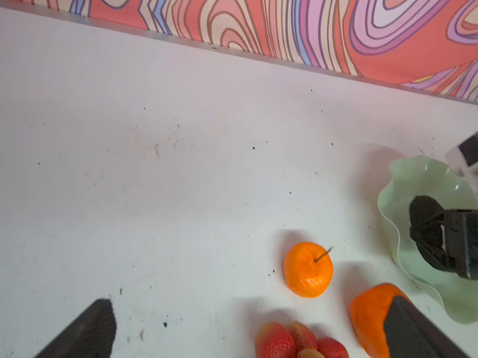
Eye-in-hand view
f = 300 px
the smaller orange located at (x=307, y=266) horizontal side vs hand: right
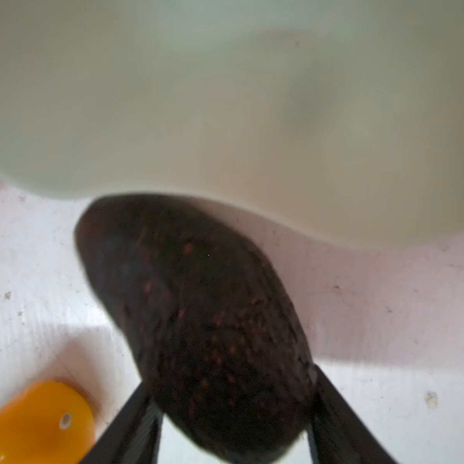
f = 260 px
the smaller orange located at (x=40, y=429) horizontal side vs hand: left
